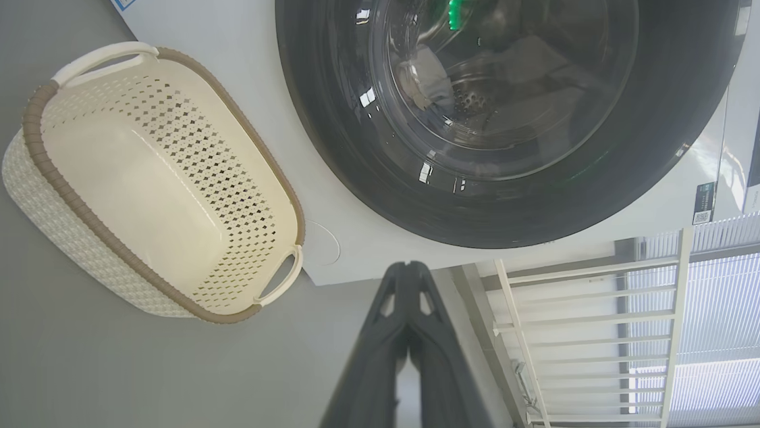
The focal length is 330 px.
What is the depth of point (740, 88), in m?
0.305
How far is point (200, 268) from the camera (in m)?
0.464
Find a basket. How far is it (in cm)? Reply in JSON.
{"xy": [144, 180], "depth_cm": 41.6}
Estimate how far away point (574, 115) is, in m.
0.386
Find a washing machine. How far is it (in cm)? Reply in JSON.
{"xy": [651, 79], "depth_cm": 32.4}
